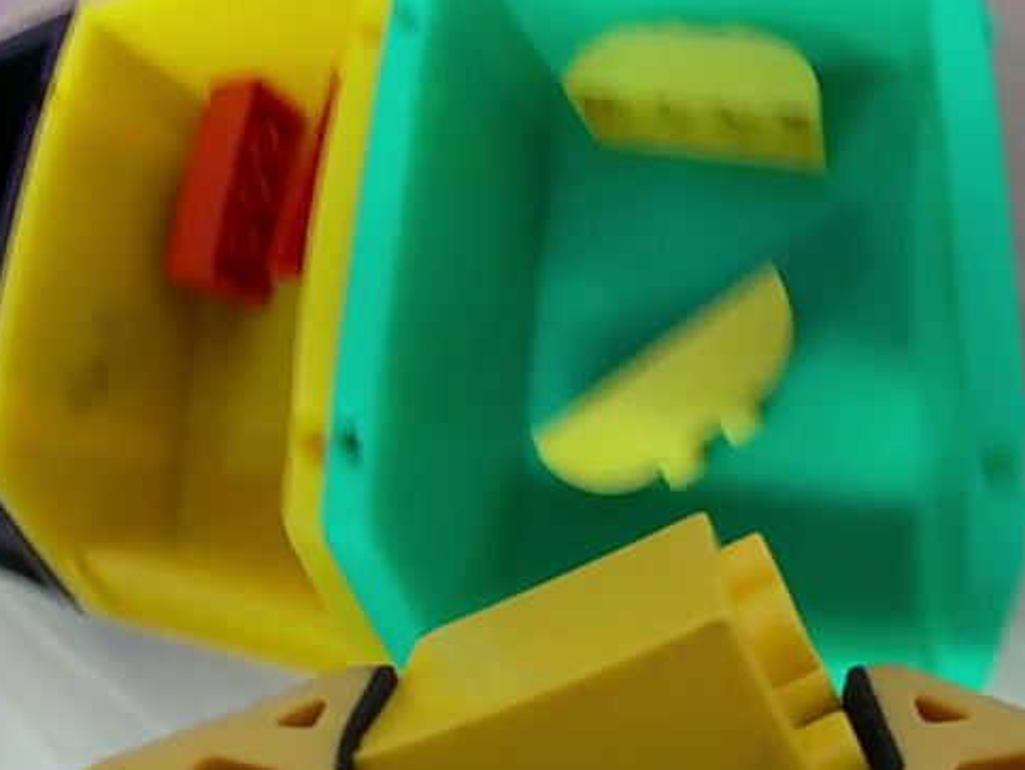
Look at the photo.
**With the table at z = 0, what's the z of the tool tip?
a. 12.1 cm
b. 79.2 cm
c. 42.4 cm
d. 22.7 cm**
a

